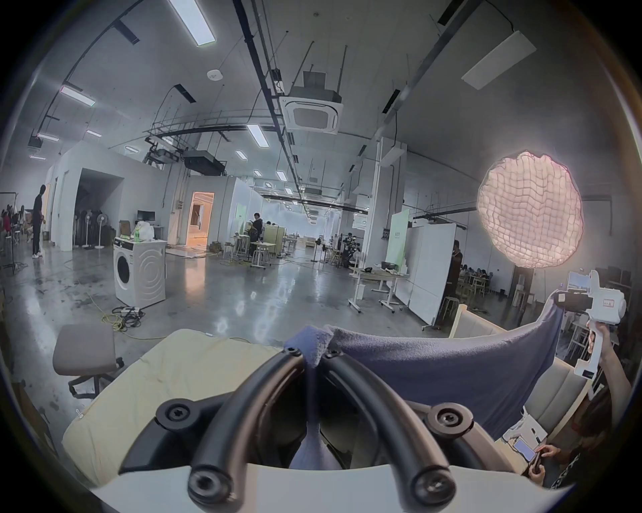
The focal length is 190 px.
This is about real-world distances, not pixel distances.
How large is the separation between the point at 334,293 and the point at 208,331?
2.957 meters

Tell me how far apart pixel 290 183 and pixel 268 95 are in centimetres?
469.9

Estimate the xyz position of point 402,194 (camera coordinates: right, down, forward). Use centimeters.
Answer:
(278.9, -215.6, 594.3)

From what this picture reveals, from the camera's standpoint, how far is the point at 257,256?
5.711 metres

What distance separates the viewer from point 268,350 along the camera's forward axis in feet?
3.354

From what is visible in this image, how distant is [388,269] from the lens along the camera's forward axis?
150.36 inches

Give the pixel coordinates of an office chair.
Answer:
[84, 351]

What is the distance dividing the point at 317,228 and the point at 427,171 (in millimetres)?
5017

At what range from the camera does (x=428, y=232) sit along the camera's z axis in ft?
11.014

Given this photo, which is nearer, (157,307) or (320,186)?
(157,307)

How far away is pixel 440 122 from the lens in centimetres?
370.3

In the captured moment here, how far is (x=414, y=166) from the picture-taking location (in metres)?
6.273

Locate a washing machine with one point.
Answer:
(140, 274)

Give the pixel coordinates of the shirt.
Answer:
[452, 368]

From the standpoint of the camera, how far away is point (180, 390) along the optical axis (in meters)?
0.518

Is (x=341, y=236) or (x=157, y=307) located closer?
(x=157, y=307)

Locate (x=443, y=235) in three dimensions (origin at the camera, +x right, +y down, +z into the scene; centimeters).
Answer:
(209.7, -37.4, 281.1)

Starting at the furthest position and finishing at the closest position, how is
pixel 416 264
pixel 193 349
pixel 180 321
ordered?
pixel 416 264 → pixel 180 321 → pixel 193 349

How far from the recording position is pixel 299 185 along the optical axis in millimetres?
7094

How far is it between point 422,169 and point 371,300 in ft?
18.675
